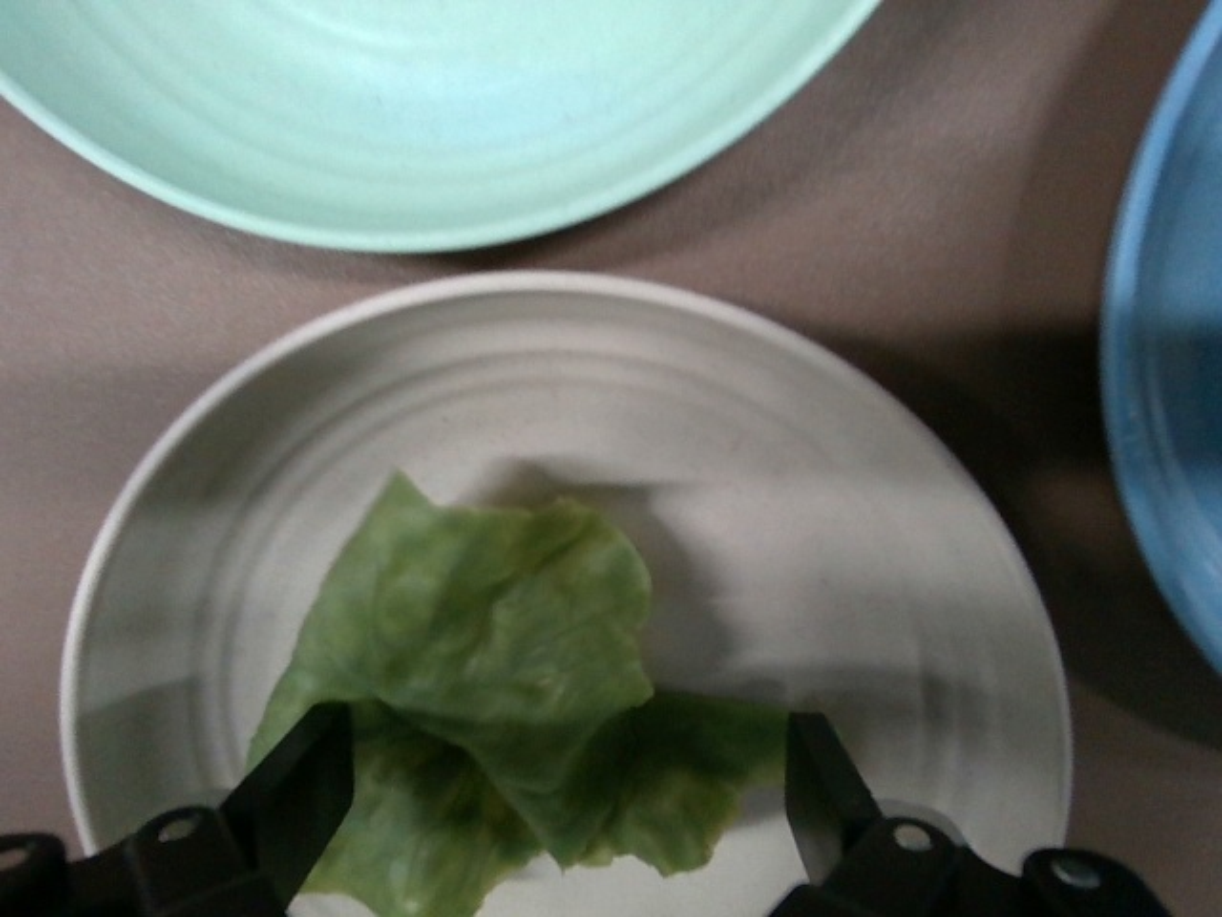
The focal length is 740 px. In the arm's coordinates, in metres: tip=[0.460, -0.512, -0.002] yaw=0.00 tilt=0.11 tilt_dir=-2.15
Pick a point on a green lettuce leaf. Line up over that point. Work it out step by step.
Green lettuce leaf: at (508, 709)
Going straight down, the gripper lands at: (570, 746)
Offset right in the picture ≈ -0.007 m
Offset up in the picture ≈ 0.025 m
Picture right, in the arm's axes = (cos(yaw), sin(yaw)) = (cos(0.00), sin(0.00)) = (1.000, 0.000)
Picture up, in the arm's axes = (-sin(yaw), cos(yaw)) = (0.000, 1.000)
Move = offset right * picture right + offset up * picture up = -0.007 * (1.000, 0.000) + 0.025 * (0.000, 1.000) = (-0.007, 0.025) m
Target = tip + move = (0.460, -0.512) + (-0.007, 0.025) = (0.453, -0.487) m
Distance to move = sqrt((-0.007)^2 + 0.025^2) = 0.026 m
Lined up already (within 0.02 m)? 0.026 >= 0.02, so no
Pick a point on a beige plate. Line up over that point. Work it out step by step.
Beige plate: at (839, 497)
Going straight down, the gripper lands at: (570, 746)
Offset right in the picture ≈ 0.054 m
Offset up in the picture ≈ 0.059 m
Picture right, in the arm's axes = (cos(yaw), sin(yaw)) = (cos(0.00), sin(0.00)) = (1.000, 0.000)
Picture up, in the arm's axes = (-sin(yaw), cos(yaw)) = (0.000, 1.000)
Move = offset right * picture right + offset up * picture up = 0.054 * (1.000, 0.000) + 0.059 * (0.000, 1.000) = (0.054, 0.059) m
Target = tip + move = (0.460, -0.512) + (0.054, 0.059) = (0.514, -0.453) m
Distance to move = sqrt(0.054^2 + 0.059^2) = 0.080 m
Lined up already (within 0.02 m)? 0.080 >= 0.02, so no
